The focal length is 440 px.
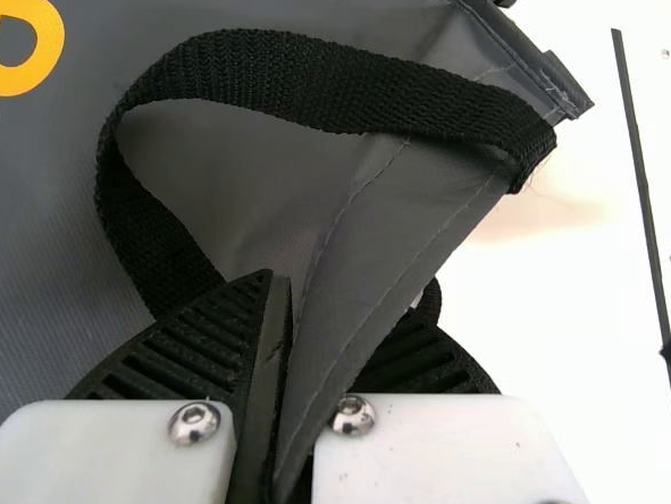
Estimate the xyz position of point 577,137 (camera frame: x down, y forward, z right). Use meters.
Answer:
(-0.121, 0.466, 0.256)

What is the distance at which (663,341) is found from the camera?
485 mm

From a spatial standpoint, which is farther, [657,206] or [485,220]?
[657,206]

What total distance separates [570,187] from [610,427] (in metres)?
0.24

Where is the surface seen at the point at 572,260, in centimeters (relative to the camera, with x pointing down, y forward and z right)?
(0.8, 44.5, 23.8)

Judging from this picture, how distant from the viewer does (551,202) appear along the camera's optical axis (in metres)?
0.44

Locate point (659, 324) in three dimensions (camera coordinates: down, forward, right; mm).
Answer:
(79, 486, 354)

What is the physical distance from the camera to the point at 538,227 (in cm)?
43.1

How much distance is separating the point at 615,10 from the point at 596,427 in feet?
1.54

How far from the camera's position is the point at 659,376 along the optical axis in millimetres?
479

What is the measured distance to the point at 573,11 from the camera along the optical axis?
0.48m

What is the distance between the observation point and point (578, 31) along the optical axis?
48.6cm

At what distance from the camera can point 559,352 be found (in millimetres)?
426

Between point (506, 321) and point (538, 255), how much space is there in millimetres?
75

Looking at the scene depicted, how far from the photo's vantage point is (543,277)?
0.43 meters

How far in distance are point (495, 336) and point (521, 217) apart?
0.12 m

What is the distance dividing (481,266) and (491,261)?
0.038 feet

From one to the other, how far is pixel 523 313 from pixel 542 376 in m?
0.06

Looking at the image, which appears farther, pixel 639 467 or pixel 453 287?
pixel 639 467

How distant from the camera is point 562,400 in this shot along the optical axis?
42.3 cm
